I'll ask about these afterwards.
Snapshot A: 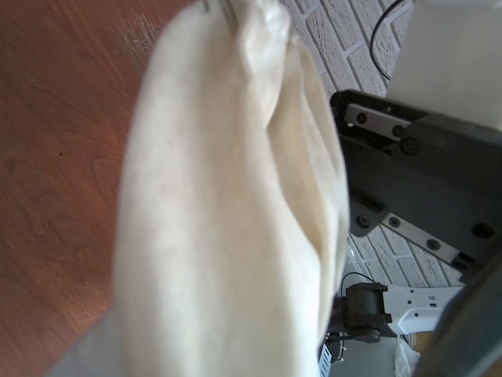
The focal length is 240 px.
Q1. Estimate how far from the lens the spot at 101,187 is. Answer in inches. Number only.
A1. 10.8

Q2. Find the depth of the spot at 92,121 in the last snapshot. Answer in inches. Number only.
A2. 11.4

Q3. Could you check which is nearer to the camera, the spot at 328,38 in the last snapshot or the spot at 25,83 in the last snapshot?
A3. spot at 25,83 in the last snapshot

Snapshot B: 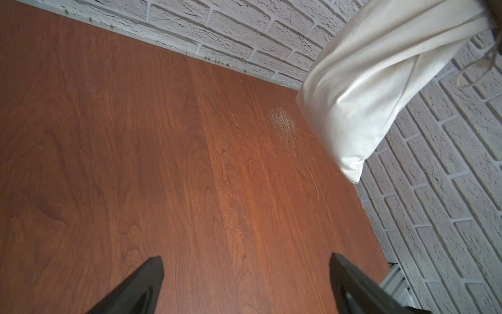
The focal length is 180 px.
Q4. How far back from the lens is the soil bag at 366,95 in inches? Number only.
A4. 7.4

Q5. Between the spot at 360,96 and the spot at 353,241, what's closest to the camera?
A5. spot at 360,96

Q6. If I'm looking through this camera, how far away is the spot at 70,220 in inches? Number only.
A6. 9.4

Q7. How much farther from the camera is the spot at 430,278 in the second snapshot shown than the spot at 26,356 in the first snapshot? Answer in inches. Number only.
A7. 14.6

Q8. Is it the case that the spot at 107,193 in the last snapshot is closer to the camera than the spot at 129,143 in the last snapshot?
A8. yes

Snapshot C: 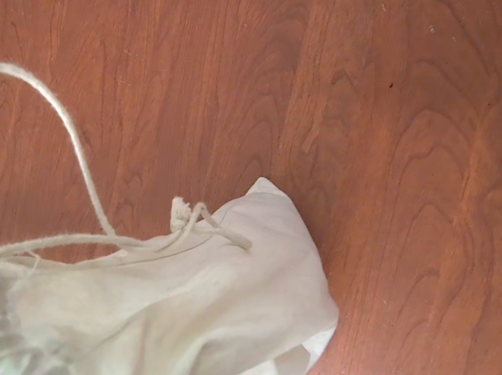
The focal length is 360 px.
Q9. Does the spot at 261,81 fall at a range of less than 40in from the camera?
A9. yes

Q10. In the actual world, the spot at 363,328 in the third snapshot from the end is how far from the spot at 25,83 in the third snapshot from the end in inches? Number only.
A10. 22.8

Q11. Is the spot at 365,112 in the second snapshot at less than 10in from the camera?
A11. yes

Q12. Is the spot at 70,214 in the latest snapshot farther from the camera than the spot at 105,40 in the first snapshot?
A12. yes

